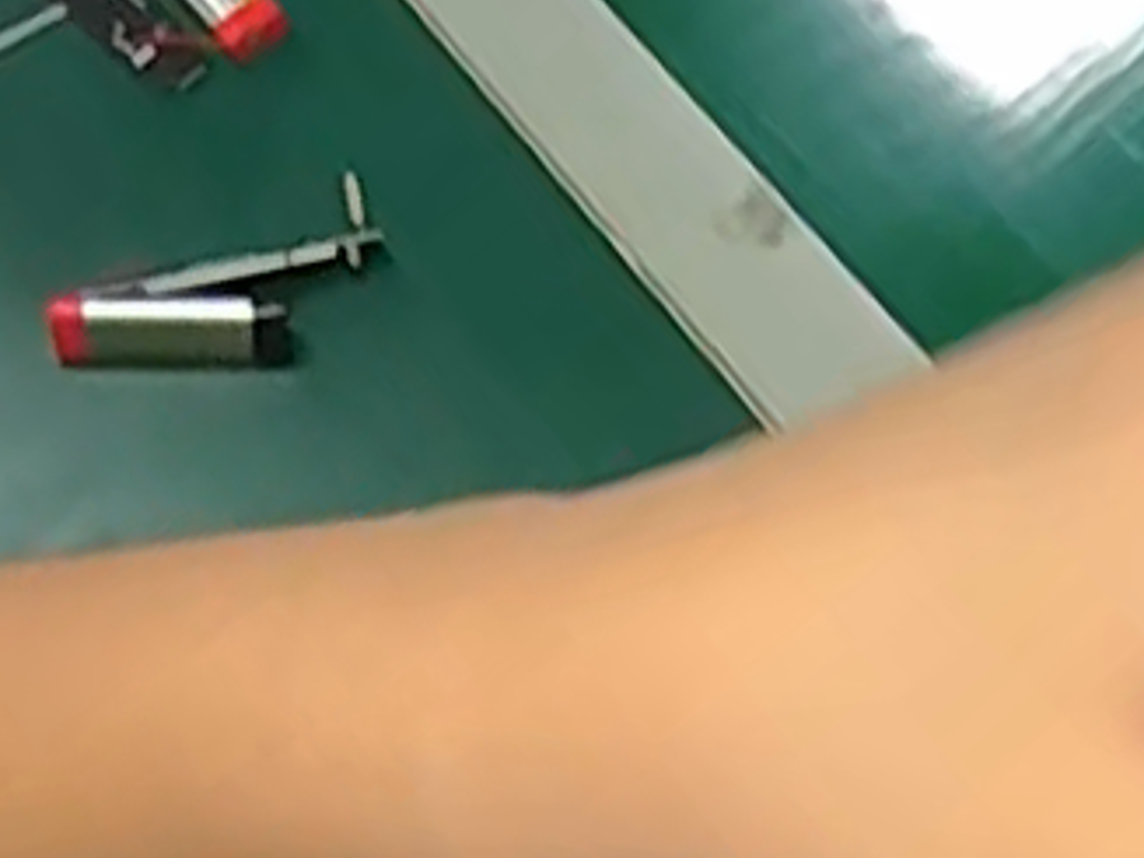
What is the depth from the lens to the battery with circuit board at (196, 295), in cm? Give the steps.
Edges: (62, 365), (378, 229)
Real size across the line of sight ≈ 7.9 cm
Apparent size = √((378 - 62)² + (365 - 229)²) = 344 px
Focal length ≈ 2020 px
Distance from the camera = focal length · real size / apparent size = 2020 · 7.9 / 344 = 46.4 cm
